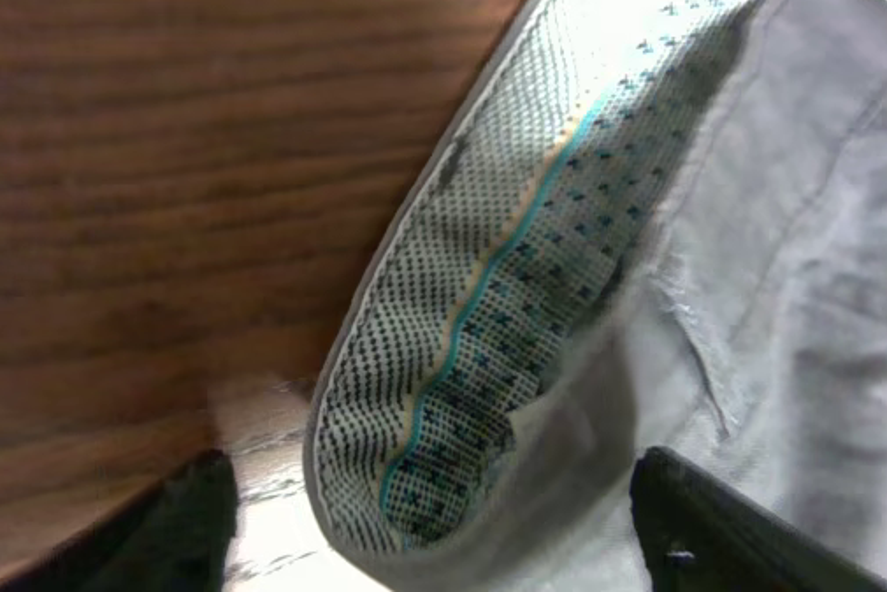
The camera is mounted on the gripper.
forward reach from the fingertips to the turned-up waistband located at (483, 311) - 1.2 in.
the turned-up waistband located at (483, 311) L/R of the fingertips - Right.
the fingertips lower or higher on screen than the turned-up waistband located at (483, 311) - Lower.
